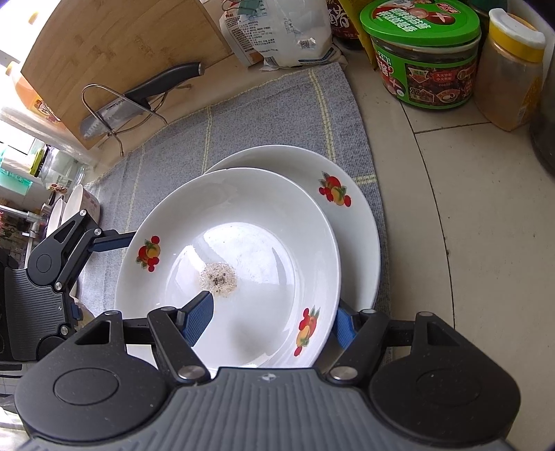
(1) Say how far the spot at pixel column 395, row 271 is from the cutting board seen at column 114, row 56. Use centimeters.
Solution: Around 42.1 centimeters, point to point.
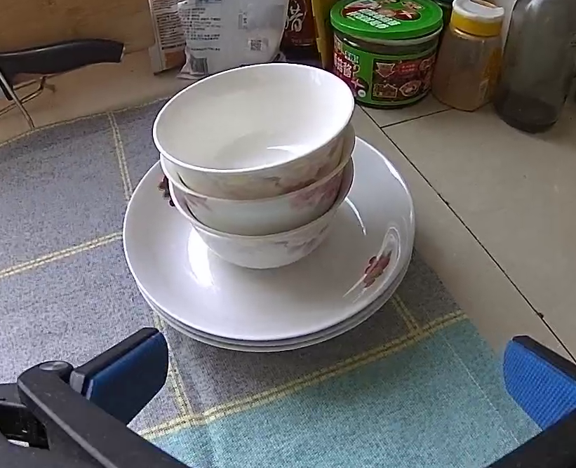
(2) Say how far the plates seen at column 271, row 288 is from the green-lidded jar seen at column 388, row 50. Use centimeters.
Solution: Around 23.3 centimeters, point to point.
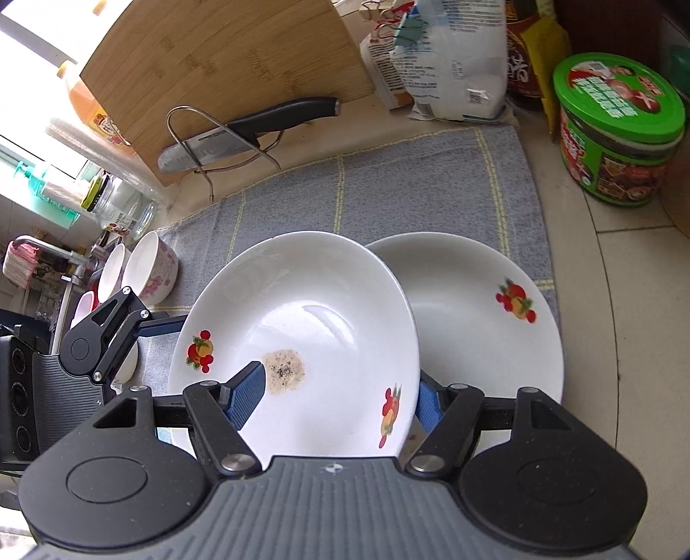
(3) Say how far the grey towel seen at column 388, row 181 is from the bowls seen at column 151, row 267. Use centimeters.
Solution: Around 30.4 centimeters, point to point.
